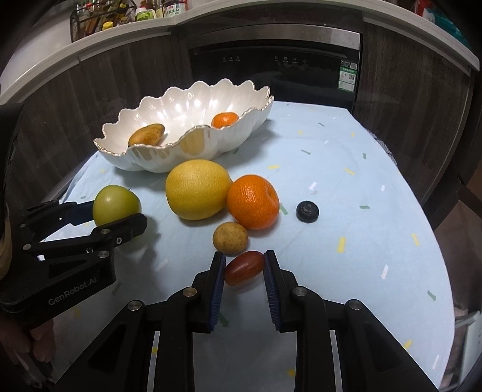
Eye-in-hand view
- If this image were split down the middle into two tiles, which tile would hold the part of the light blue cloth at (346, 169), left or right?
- Right
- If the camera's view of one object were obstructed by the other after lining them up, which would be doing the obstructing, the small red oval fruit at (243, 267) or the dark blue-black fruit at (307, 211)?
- The small red oval fruit
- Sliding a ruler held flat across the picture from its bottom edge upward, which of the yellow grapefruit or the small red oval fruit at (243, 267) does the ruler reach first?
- The small red oval fruit
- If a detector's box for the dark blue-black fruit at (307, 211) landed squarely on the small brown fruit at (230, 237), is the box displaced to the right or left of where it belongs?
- Left
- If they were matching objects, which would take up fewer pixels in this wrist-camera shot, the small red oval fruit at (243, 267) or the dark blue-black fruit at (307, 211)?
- The dark blue-black fruit
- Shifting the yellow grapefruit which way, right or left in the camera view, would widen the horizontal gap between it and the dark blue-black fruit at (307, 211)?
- Left
